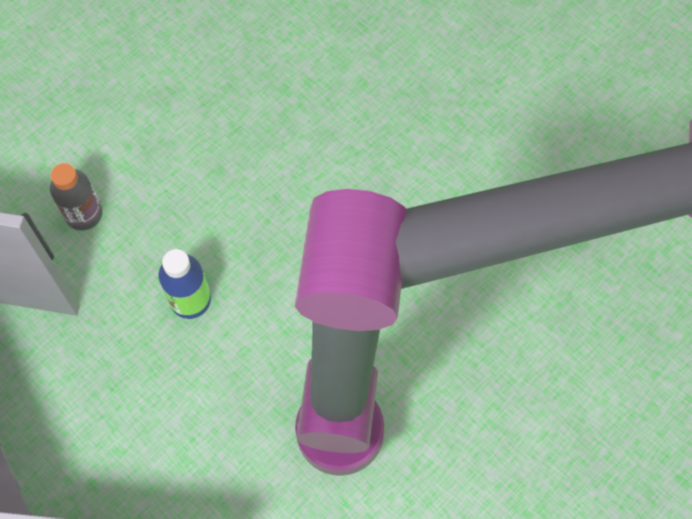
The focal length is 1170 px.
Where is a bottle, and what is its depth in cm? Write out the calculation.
Position in the image: (75, 197)
Opposite edges: (57, 205), (92, 187)
Apparent size = √((92 - 57)² + (205 - 187)²) = 39 px
Actual size ≈ 4.7 cm
Depth = focal length × actual size / apparent size = 1170 × 4.7 / 39 = 141.0 cm
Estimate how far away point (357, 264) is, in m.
0.874
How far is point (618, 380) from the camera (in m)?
1.420
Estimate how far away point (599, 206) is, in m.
0.964
